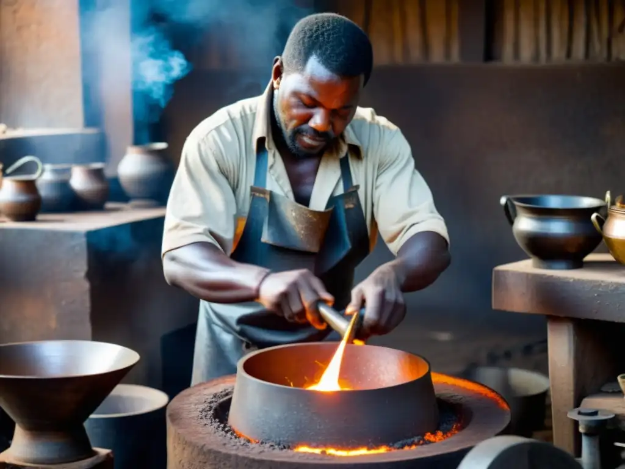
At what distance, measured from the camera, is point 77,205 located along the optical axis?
6.03 m

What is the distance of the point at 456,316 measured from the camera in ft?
24.1

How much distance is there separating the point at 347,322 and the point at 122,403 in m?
2.53

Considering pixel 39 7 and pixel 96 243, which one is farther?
pixel 39 7

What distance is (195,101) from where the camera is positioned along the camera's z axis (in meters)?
7.44

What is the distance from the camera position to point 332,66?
10.4 feet

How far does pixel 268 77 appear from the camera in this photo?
7215mm

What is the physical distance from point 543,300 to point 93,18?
381 cm

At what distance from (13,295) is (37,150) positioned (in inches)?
44.0

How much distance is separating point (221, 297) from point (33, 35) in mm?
3985

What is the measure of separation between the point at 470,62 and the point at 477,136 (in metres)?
0.54

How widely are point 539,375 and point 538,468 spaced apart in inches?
135

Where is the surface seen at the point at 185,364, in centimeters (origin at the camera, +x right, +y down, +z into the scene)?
(-80, 82, 631)

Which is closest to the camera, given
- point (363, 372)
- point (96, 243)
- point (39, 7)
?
point (363, 372)

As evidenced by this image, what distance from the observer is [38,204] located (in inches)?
221

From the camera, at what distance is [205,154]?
11.4ft

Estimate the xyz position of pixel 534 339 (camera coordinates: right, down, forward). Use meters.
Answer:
(1.55, 0.74, 6.95)

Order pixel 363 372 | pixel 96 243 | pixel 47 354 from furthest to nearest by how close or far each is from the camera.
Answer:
pixel 96 243 > pixel 47 354 > pixel 363 372

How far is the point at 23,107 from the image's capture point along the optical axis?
673 cm

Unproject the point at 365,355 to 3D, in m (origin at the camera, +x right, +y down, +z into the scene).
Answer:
(0.16, 0.37, 3.03)

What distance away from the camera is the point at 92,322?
5379mm

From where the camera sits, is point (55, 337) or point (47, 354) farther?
point (55, 337)

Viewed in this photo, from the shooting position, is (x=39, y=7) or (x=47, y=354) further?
(x=39, y=7)
